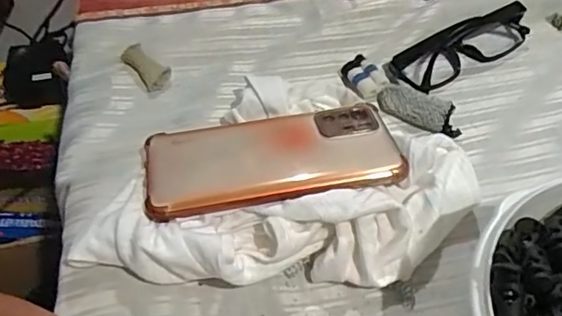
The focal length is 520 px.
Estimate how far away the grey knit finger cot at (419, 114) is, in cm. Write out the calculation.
Endpoints: (376, 100), (460, 130)
True size: about 6.6 cm
Apparent size = sqrt((460 - 376)^2 + (130 - 100)^2) = 89 px
Depth = focal length * true size / apparent size = 520 * 6.6 / 89 = 38.6 cm
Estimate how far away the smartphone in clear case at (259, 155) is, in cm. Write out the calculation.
Endpoints: (146, 180), (393, 138)
True size: about 16.2 cm
Apparent size = sqrt((393 - 146)^2 + (180 - 138)^2) = 251 px
Depth = focal length * true size / apparent size = 520 * 16.2 / 251 = 33.6 cm
